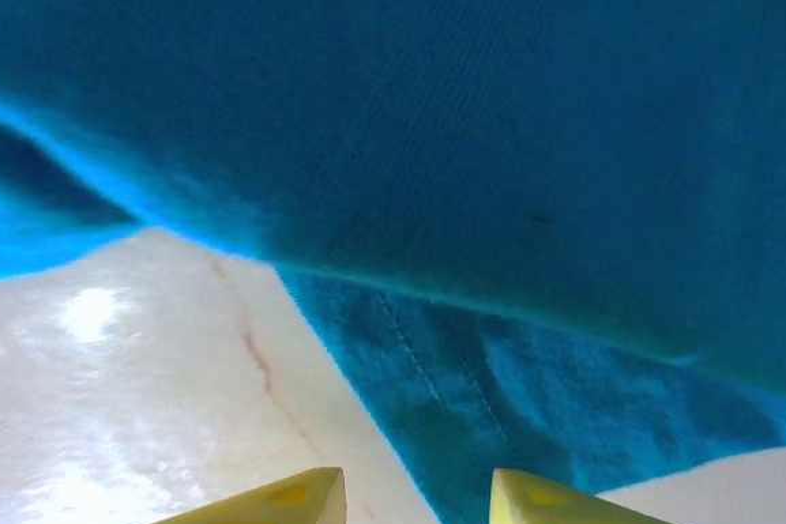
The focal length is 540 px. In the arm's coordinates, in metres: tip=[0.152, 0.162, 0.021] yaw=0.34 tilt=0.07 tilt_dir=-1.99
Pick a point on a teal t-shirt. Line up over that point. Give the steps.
Teal t-shirt: at (525, 142)
Where the gripper would land: (421, 452)
Error right in the image ≈ 0.012 m
Error up in the image ≈ 0.059 m
Image right, in the arm's axes = (cos(yaw), sin(yaw)) = (cos(0.34), sin(0.34)) = (0.943, 0.333)
Image up, in the arm's axes = (-sin(yaw), cos(yaw)) = (-0.333, 0.943)
Move = error right × image right + error up × image up = 0.012 × (0.943, 0.333) + 0.059 × (-0.333, 0.943) = (-0.008, 0.060) m
Goal = tip + move = (0.152, 0.162) + (-0.008, 0.060) = (0.144, 0.222) m
Length of the move = √((-0.008)² + 0.060²) = 0.061 m
Lined up to begin with (within 0.02 m)? 0.061 ≥ 0.02, so no
